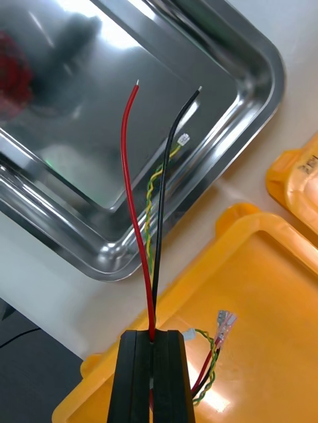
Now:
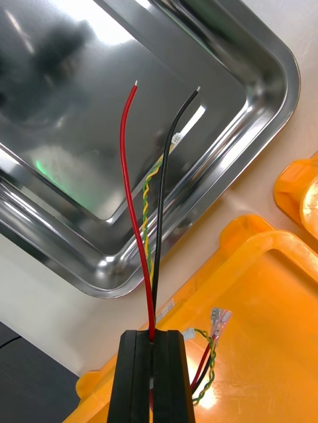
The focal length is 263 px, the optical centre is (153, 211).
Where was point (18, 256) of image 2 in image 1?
[28, 243]
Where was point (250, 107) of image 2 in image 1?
[241, 100]
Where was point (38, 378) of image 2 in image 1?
[47, 374]
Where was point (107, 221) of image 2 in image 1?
[109, 209]
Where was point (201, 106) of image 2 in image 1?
[195, 102]
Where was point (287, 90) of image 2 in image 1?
[273, 84]
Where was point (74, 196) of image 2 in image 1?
[79, 186]
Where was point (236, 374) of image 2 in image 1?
[233, 359]
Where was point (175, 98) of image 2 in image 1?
[172, 94]
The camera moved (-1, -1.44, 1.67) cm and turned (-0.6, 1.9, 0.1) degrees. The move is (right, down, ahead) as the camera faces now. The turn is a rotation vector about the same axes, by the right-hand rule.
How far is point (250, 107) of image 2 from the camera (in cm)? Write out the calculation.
Same point in image 1: (241, 100)
Lens distortion: small
With the camera's turn undone = (241, 100) rotated by (0.6, -1.9, -0.1) degrees = (232, 98)
Shift in x = 232 − 250 = -18 px
Pixels from centre = 232 − 153 = 79 px
Depth = (focal length × move right − pixels from centre × move ahead) / shift = (263 × (-1) − 79 × 1.67) / (-18) = (-263 − 131.93) / (-18) = -394.93 / (-18) = 21.9 cm
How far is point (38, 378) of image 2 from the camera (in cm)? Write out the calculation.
Same point in image 1: (47, 374)
Lens distortion: too large to triangulate
Estimated depth ≈ 108.2 cm
